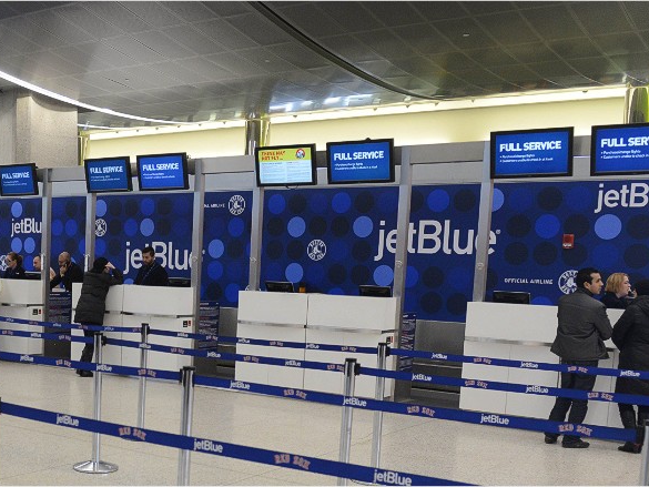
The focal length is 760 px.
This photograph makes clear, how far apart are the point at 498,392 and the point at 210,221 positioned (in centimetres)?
599

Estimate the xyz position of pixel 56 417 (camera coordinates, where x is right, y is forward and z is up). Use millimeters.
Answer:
(-1273, 3690, -828)

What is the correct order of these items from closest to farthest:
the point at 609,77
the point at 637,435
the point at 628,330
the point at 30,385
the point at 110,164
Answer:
the point at 637,435
the point at 628,330
the point at 30,385
the point at 110,164
the point at 609,77

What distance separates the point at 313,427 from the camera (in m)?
7.07

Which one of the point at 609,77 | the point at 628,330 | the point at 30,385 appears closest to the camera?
the point at 628,330

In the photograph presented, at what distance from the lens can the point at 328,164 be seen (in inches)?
353

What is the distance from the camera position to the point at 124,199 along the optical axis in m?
12.9

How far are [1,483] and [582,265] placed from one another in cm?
686

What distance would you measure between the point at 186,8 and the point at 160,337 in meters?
4.65

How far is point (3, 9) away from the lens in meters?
11.3

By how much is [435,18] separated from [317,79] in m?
4.21

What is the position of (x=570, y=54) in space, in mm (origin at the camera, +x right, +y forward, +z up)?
(4073, 12402, 3122)

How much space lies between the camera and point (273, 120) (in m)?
20.5

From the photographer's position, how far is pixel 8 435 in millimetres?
6201

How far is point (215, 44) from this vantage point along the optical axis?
41.5 feet

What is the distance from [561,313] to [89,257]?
741 centimetres

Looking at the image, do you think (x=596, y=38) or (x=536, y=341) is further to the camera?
(x=596, y=38)

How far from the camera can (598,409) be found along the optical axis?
7.16 metres

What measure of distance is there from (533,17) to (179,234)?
20.8ft

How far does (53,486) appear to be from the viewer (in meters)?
4.86

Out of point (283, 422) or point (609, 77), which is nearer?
point (283, 422)

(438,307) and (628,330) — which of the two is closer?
(628,330)

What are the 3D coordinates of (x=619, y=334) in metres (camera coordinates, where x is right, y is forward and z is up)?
(2.59, 6.55, -0.80)
